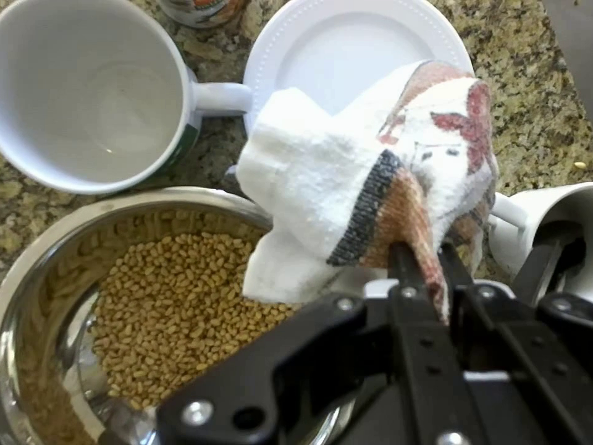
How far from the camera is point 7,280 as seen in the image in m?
0.307

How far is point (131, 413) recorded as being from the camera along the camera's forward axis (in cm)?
37.8

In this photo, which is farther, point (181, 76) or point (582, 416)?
point (181, 76)

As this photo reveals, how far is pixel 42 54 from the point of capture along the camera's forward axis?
30.3 cm

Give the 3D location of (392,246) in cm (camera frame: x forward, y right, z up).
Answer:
(16.0, 3.4, -0.9)

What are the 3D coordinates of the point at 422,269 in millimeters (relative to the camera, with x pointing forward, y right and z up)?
(142, 40, -15)

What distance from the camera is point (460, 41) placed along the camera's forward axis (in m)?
0.344

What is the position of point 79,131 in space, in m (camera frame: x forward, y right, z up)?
(0.350, -0.159, 0.067)

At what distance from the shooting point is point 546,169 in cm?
37.9

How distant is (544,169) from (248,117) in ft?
0.841

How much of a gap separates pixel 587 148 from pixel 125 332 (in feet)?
1.365

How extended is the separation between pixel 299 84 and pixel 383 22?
0.259ft

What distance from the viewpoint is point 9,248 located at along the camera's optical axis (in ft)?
1.233

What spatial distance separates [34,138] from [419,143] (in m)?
0.260

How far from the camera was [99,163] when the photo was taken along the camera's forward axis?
342mm

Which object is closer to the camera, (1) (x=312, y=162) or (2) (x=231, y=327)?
(1) (x=312, y=162)

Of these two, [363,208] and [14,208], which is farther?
[14,208]

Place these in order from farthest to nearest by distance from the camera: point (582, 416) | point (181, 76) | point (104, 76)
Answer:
point (104, 76) → point (181, 76) → point (582, 416)

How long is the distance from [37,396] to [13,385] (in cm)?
1.9

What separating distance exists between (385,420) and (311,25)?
1.019 feet

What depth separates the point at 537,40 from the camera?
1.204 ft

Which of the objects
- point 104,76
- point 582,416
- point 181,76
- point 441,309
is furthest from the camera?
point 104,76

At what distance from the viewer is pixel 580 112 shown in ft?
1.228
